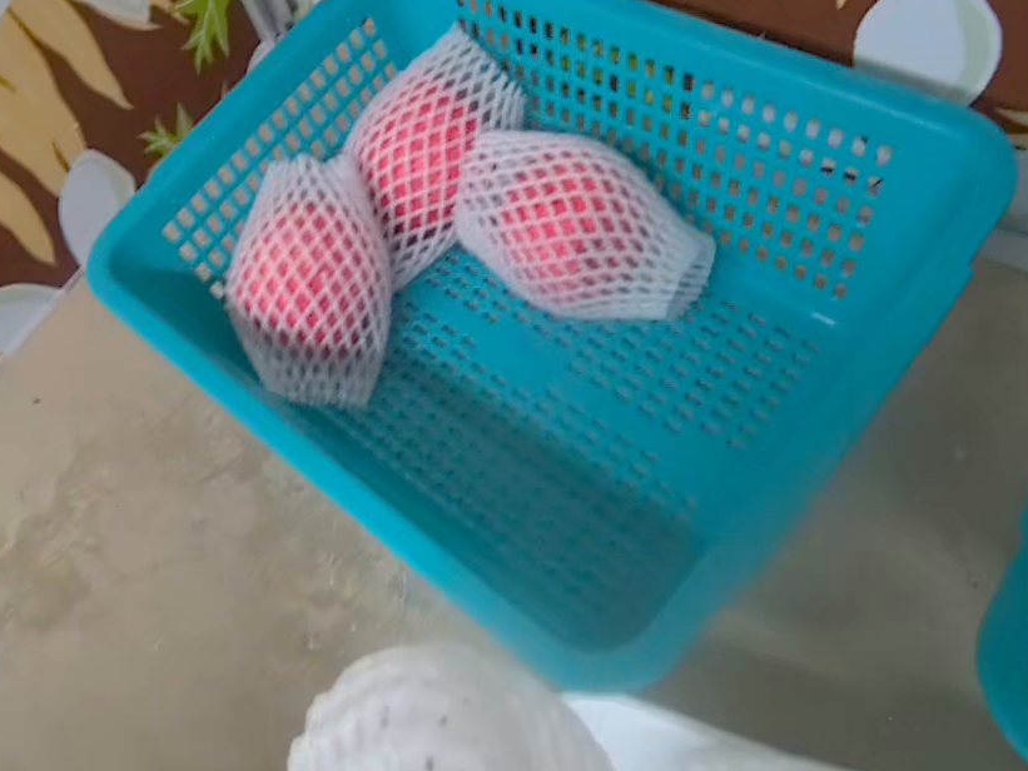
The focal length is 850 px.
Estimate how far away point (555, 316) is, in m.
0.44
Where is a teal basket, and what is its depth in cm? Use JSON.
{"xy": [582, 472], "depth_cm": 42.2}
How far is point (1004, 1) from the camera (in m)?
0.36
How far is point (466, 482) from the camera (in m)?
0.44
